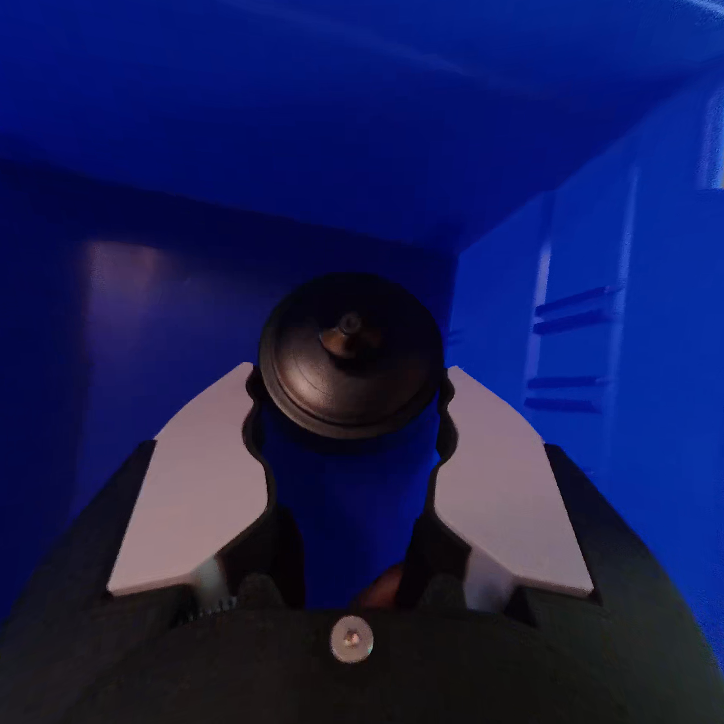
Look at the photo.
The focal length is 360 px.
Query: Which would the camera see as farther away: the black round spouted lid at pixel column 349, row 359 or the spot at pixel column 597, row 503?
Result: The black round spouted lid at pixel column 349, row 359
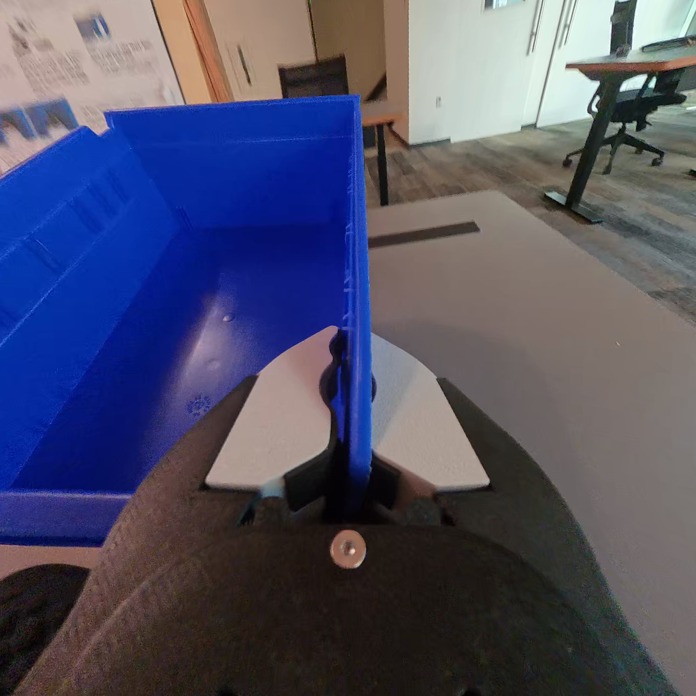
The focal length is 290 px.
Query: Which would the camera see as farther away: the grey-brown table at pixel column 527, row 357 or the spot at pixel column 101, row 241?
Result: The grey-brown table at pixel column 527, row 357
